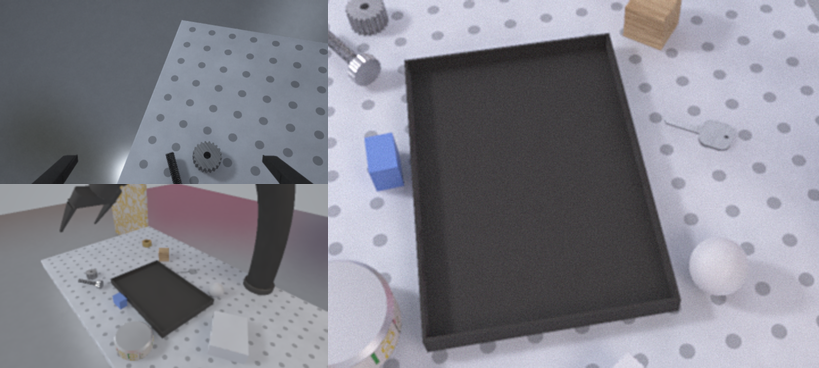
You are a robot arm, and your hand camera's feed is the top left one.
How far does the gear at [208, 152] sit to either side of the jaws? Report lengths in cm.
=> Right by 5.5 centimetres
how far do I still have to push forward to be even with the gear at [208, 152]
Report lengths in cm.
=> 15.6 centimetres
